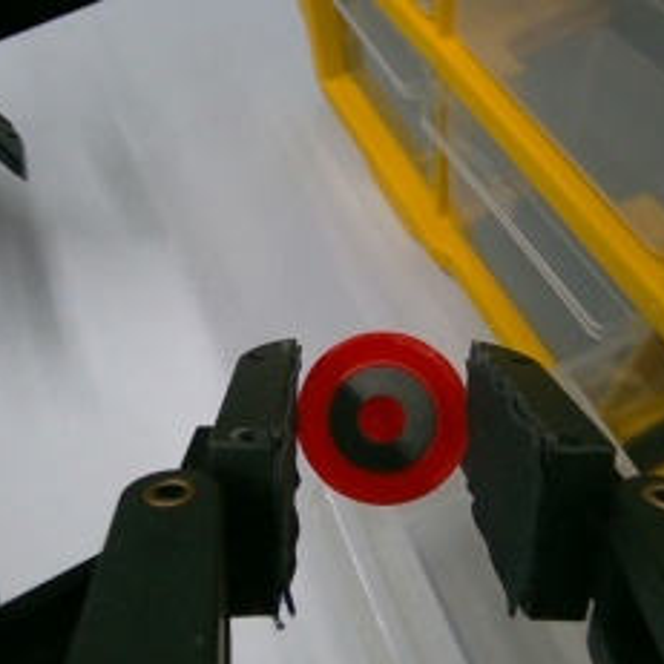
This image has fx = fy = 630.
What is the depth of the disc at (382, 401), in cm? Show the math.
Real size ≈ 2.3 cm
Endpoints: (382, 334), (382, 504)
Size in pixels = 504 - 334 = 170 px
Depth = focal length × real size / size in pixels = 630 × 2.3 / 170 = 8.5 cm
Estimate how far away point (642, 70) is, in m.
0.145
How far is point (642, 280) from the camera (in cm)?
16.6
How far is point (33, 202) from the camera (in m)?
0.389
